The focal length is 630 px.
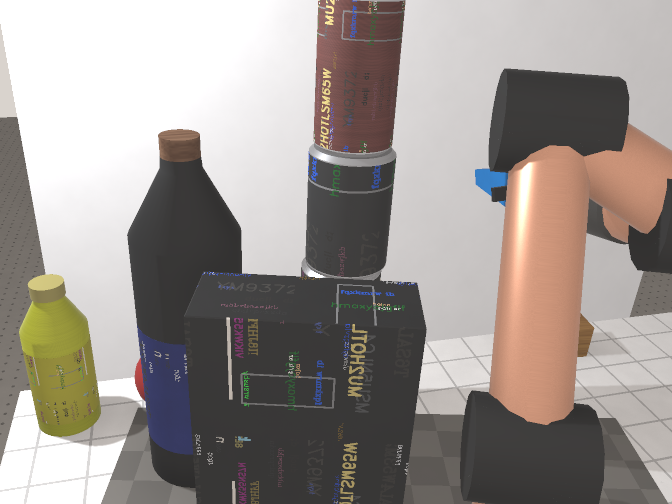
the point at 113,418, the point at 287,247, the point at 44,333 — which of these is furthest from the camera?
the point at 287,247

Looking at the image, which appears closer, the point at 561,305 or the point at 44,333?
the point at 561,305

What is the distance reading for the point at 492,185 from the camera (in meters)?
0.62

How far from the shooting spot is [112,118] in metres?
0.83

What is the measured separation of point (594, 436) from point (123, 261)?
2.421 ft

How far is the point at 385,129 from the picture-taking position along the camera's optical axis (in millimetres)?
497

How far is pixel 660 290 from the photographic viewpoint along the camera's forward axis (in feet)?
8.60

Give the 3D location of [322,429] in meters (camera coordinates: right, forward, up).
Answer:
(-0.009, 0.432, -0.123)

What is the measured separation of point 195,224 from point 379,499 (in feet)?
0.80

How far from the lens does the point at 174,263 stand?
459mm

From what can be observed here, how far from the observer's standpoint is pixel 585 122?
1.236 ft

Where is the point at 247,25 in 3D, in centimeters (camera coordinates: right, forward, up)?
(-11.7, 82.6, 29.9)

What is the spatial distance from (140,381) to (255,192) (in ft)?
1.27

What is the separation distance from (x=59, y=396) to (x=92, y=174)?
372 mm

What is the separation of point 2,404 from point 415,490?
1.63 m

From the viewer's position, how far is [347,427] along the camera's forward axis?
0.43m

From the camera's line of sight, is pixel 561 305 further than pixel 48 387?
No

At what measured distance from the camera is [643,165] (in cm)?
37.8

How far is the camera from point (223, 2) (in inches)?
31.73

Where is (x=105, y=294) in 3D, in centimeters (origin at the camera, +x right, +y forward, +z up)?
(-34.8, 94.3, -6.4)

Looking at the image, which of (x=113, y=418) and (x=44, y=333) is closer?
(x=44, y=333)

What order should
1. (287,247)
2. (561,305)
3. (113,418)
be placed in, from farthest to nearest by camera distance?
(287,247) → (113,418) → (561,305)

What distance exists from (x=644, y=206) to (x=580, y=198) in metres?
0.04
